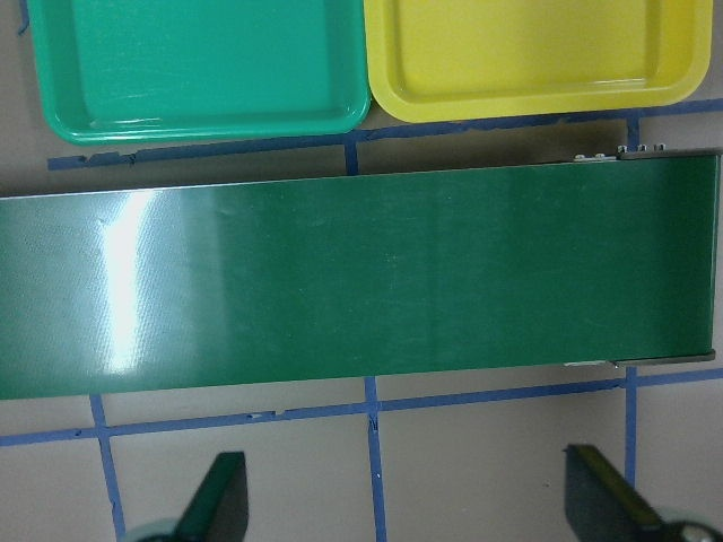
Say the depth of the surface at <42, 234>.
[1] 37.2 cm
[2] 18.5 cm

1

nearer the camera? the surface at <452, 45> or the surface at <606, 516>
[1] the surface at <452, 45>
[2] the surface at <606, 516>

2

How far from the camera would you say the surface at <292, 259> is?
[1] 26.8 cm
[2] 37.8 cm

2

What's the distance from my viewpoint to the surface at <190, 255>?
[1] 37.7 cm
[2] 20.1 cm
[3] 70.5 cm
[4] 10.8 cm

1

How far away from the viewer does the surface at <327, 59> sit?
[1] 21.9 cm
[2] 41.8 cm

2

Distance, the surface at <606, 516> to the surface at <327, 59>?
[1] 115.9 cm
[2] 66.6 cm
[3] 38.3 cm
[4] 201.6 cm

3

Estimate how far from the lens the surface at <521, 324> is.
[1] 39.0 cm
[2] 110.4 cm
[3] 185.8 cm
[4] 65.6 cm

1

